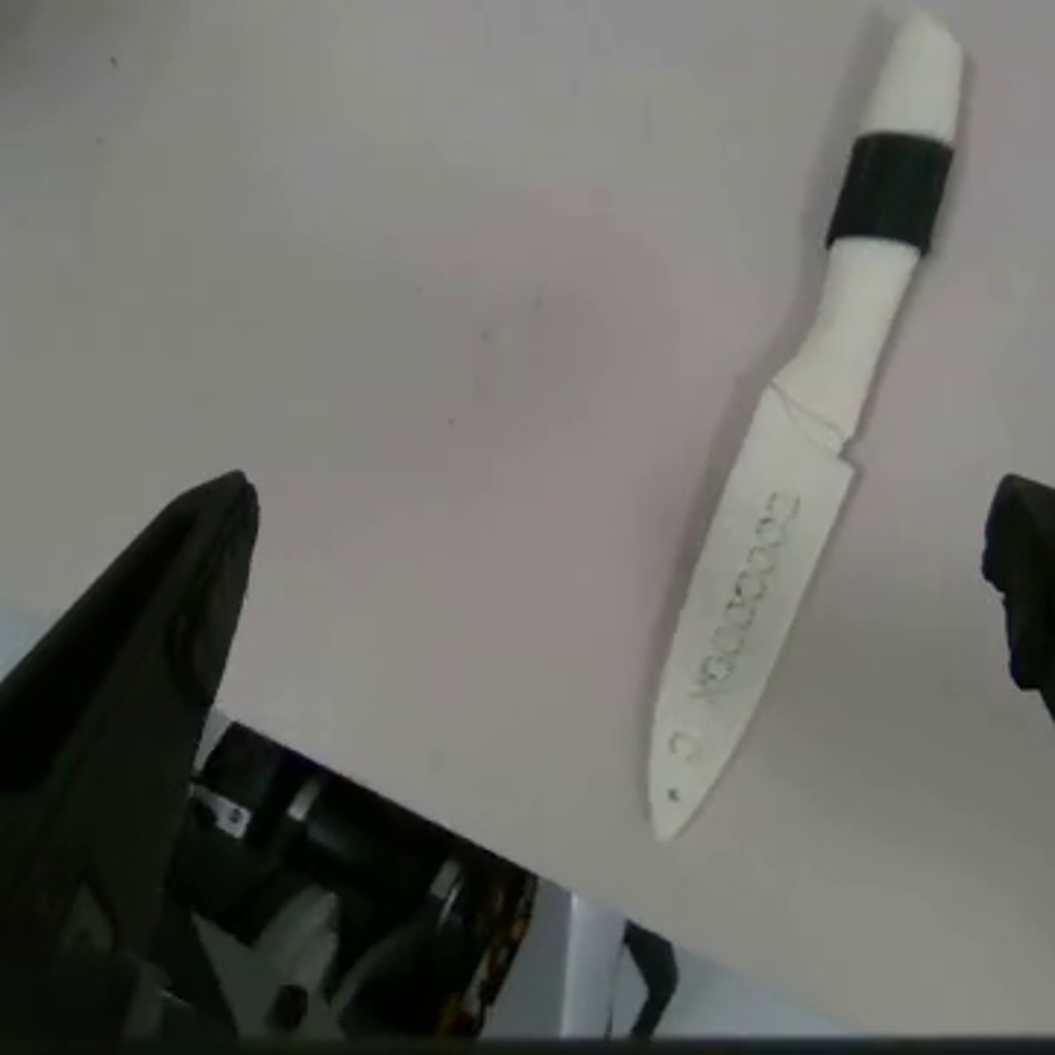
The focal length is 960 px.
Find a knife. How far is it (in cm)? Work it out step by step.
Location: (778, 511)
Edge pixels: (758, 413), (843, 445)
Size in pixels = √((843 − 758)² + (445 − 413)²) = 91 px
True size ≈ 2.1 cm
Distance from the camera = focal length × true size ÷ size in pixels = 960 × 2.1 ÷ 91 = 22.2 cm
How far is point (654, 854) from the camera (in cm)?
22.5
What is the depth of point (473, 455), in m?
0.227
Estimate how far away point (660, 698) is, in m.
0.215
